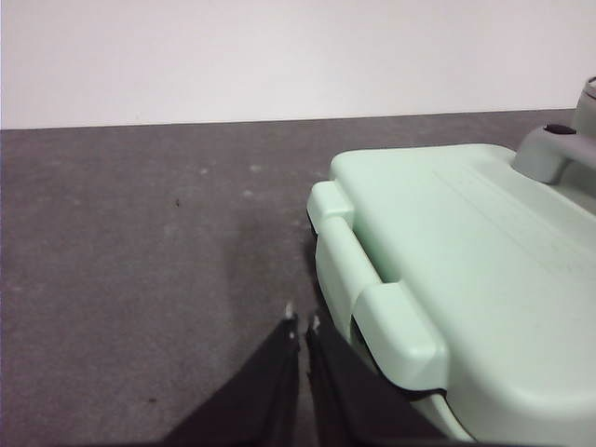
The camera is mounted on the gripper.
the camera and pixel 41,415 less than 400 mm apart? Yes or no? Yes.
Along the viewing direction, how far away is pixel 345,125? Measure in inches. 27.7 in.
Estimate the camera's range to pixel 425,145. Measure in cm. 62.4 cm.
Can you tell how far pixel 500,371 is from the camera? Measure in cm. 16.1 cm.
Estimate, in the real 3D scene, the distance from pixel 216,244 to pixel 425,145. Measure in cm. 37.6 cm.
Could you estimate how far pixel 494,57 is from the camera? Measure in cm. 74.5 cm.
